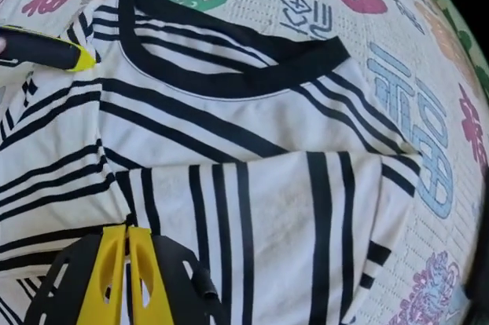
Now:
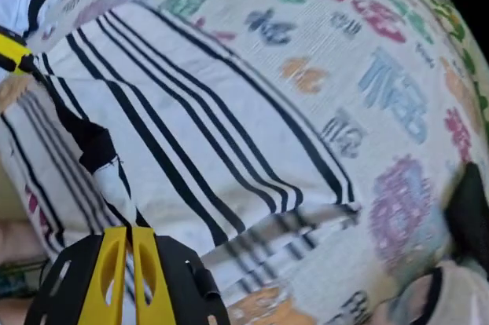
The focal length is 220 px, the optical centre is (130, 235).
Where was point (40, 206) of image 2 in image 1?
out of view
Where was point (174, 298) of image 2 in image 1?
on the gripper
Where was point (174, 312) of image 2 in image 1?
on the gripper
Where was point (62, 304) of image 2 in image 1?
on the gripper
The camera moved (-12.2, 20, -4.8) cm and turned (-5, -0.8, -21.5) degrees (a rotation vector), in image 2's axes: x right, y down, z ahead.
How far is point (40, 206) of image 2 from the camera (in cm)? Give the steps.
In image 1: out of view, so can't triangulate
Depth by eye ≈ 33.6 cm
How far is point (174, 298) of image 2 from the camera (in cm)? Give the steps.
In image 1: it moves with the camera, so can't triangulate
Depth by eye ≈ 7.7 cm
